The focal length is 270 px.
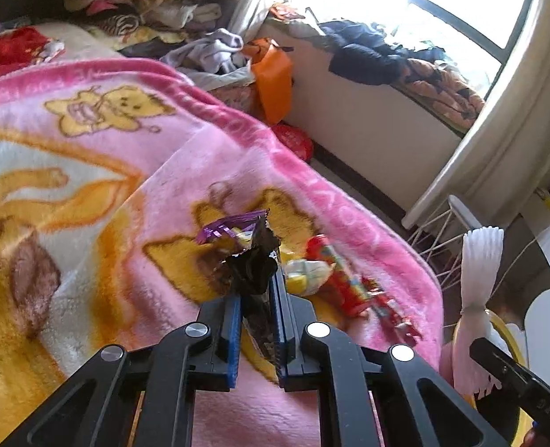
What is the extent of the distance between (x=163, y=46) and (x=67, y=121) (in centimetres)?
125.4

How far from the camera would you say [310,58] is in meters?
1.406

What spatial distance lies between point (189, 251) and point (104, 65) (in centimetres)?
52.4

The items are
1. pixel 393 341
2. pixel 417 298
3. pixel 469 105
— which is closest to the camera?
pixel 393 341

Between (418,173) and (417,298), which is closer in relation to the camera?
(417,298)

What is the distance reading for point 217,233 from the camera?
0.238m

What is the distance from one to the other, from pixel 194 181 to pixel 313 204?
156mm

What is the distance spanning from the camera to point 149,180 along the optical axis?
0.792 ft

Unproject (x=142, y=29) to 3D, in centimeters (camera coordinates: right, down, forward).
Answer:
(-69.7, -105.4, 107.3)

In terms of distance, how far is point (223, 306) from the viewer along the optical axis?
9.4 centimetres

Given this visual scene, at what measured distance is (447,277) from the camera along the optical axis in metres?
1.065

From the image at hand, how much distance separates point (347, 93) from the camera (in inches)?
54.93

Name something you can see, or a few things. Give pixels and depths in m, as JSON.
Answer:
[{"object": "red wrapper", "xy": [346, 281], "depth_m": 0.259}, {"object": "fluffy pink blanket", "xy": [83, 181], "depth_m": 0.232}, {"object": "crumpled dark wrapper", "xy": [252, 268], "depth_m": 0.101}, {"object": "yellow wrapper", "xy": [304, 273], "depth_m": 0.239}]

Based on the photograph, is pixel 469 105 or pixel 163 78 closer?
pixel 163 78

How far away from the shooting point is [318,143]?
1.631m

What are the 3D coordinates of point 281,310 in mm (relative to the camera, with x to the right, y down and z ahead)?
(2, 29, 87)

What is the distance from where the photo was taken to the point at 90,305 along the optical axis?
0.492ft

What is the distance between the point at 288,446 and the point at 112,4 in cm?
169.3
